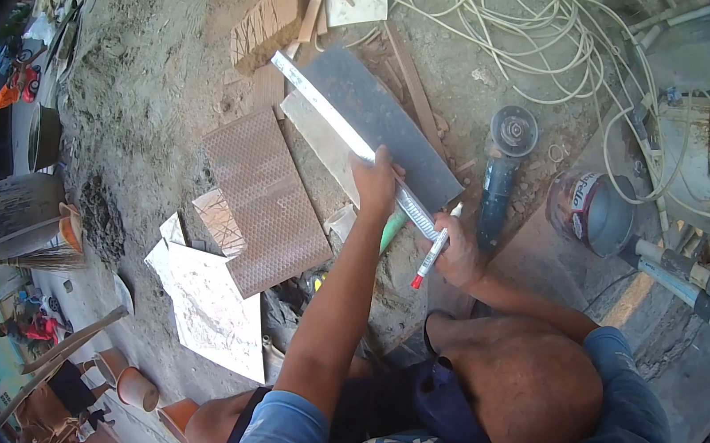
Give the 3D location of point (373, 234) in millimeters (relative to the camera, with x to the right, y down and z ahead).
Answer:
(27, 18, 390)

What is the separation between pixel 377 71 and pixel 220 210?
493 mm

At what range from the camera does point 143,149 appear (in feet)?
2.550

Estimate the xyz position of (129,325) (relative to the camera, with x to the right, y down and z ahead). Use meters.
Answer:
(-1.250, 0.558, 1.033)

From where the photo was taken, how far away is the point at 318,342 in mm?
309

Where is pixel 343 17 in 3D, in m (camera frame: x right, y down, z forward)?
(-0.033, -0.498, 0.527)

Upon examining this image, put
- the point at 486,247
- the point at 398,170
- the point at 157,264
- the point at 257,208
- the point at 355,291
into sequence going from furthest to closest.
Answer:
the point at 157,264, the point at 257,208, the point at 486,247, the point at 398,170, the point at 355,291

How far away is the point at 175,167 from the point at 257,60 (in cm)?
43.5

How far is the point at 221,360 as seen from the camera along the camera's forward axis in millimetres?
761

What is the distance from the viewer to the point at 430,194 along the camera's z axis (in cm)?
49.1

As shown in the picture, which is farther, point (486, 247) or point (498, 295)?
point (486, 247)

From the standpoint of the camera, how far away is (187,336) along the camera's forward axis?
787 millimetres

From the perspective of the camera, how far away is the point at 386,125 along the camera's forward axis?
0.487 m

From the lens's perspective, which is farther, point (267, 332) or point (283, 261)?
point (267, 332)

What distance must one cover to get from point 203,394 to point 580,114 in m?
1.639

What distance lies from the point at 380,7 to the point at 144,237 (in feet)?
3.660

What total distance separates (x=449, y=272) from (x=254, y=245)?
1.399ft

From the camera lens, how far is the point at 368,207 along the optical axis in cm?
39.6

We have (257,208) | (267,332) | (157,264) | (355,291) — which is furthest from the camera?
(157,264)

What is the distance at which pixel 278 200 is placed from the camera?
60.6cm

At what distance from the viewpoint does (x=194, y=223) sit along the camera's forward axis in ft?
2.414

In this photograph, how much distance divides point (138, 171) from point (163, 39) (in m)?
0.534

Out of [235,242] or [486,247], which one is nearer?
[486,247]
